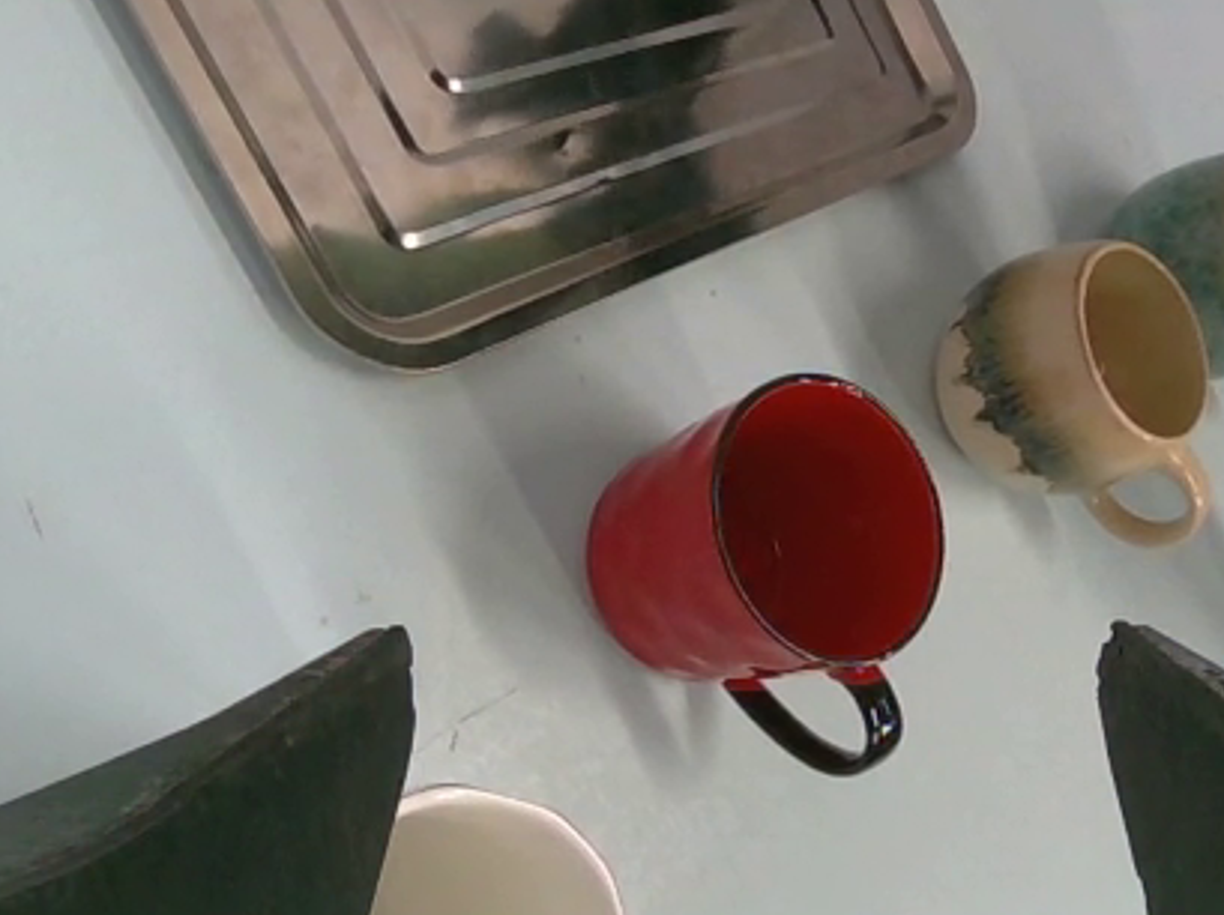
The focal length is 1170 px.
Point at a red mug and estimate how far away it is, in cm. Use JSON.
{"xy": [764, 548], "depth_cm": 42.5}
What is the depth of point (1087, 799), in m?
0.52
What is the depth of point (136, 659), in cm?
30.7
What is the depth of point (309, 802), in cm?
11.5
